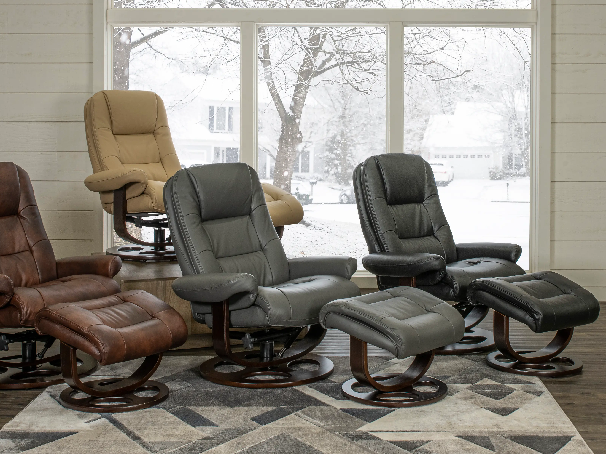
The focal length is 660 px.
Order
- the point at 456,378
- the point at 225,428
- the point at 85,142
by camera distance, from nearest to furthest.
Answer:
the point at 225,428, the point at 456,378, the point at 85,142

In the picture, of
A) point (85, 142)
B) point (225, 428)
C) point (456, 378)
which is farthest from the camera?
point (85, 142)

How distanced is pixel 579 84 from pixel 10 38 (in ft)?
13.8

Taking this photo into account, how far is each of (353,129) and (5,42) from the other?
8.76ft

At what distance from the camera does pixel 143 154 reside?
4258mm

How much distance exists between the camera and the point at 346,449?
223 cm

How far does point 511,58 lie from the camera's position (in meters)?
5.09

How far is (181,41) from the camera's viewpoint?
197 inches

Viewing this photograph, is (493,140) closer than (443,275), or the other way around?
(443,275)

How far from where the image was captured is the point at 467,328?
3502 millimetres

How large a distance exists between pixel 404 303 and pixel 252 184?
1033 mm

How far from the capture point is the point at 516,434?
7.81 ft

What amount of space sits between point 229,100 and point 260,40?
1.67 ft

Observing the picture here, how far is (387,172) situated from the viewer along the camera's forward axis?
3722mm

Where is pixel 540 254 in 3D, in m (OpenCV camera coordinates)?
(1.77, 0.21, 5.04)

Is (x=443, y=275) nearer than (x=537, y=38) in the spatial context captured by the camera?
Yes

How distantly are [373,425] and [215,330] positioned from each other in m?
0.83

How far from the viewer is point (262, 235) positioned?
3.33m

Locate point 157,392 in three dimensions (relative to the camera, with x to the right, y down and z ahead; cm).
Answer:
(-62, 70, 278)

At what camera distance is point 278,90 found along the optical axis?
5051 millimetres

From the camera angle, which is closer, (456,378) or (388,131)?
(456,378)

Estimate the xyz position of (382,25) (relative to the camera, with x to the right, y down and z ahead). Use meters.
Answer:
(0.60, -1.52, 5.03)

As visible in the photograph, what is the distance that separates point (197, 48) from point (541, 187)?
278cm
